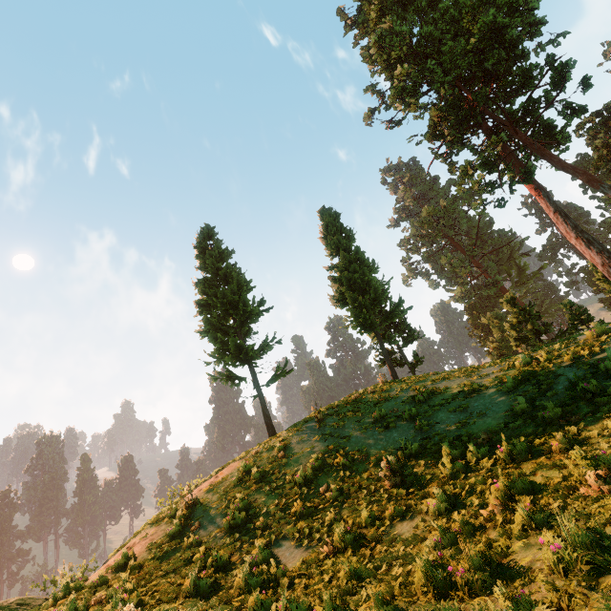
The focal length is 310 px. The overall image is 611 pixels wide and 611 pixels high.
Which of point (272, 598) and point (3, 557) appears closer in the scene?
point (272, 598)

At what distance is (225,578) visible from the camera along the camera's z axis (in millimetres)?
7141

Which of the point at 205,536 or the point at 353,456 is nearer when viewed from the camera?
the point at 205,536

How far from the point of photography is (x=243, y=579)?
20.0ft

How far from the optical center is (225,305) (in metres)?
19.6

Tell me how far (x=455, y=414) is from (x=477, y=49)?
96.2 ft

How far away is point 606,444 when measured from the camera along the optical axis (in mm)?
5234

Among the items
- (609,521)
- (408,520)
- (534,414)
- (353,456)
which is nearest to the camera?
(609,521)

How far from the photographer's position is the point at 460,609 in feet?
10.4

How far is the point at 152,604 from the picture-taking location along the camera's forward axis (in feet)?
21.3

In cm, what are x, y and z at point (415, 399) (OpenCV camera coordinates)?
(460, 392, 1275)

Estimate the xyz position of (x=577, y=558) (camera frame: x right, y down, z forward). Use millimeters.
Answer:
(2610, 2426, 2936)

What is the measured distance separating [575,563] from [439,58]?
35088 mm

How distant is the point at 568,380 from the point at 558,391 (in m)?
0.70

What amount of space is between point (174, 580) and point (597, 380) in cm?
1149

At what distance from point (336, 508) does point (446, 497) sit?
340 cm

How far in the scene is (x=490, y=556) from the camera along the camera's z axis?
356 cm

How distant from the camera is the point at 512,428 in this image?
308 inches

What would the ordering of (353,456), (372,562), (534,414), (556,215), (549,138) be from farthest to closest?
(549,138) → (556,215) → (353,456) → (534,414) → (372,562)

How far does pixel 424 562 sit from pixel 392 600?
0.68 metres

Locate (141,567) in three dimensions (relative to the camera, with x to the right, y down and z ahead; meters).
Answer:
(-4.69, 7.50, 8.74)

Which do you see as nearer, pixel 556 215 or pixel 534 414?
pixel 534 414

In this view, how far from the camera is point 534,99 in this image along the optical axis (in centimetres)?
2275
